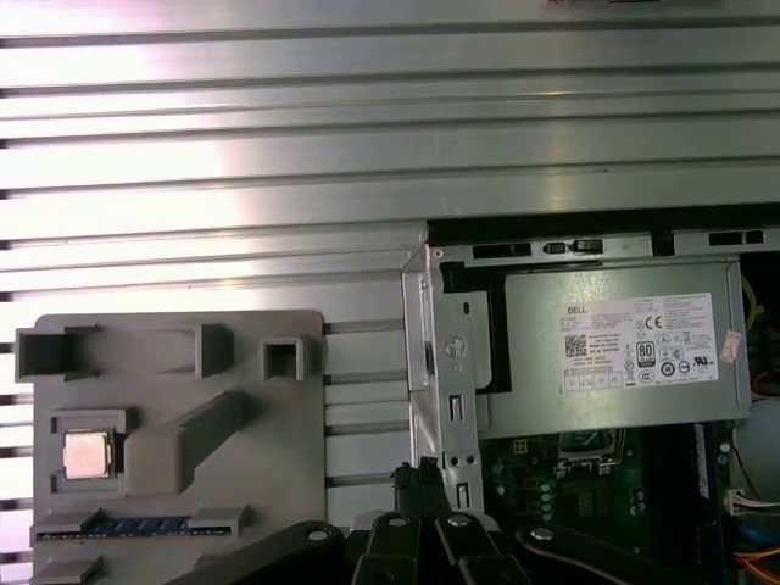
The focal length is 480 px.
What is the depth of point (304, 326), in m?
0.373
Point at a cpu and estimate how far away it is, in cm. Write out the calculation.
Location: (89, 453)
Opposite edges: (63, 455), (111, 455)
Size in the image = 111 - 63 = 48 px
Real size ≈ 3.4 cm
Depth = focal length * real size / size in the image = 480 * 3.4 / 48 = 34.0 cm
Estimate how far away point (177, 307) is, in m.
0.374
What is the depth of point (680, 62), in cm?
40.1
